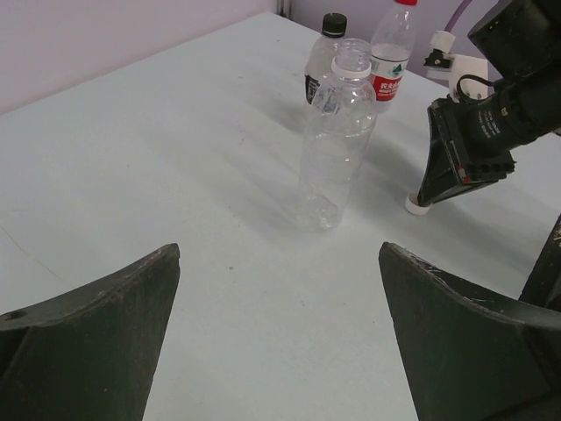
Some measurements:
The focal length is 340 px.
would moving the gripper left put more distance between it and the white cap located at x=412, y=205? yep
Is the claw left of the round black cap located at x=334, y=28? yep
Down or up in the picture: which way must the round black cap located at x=334, y=28 go to end up at the white cap located at x=412, y=205? down
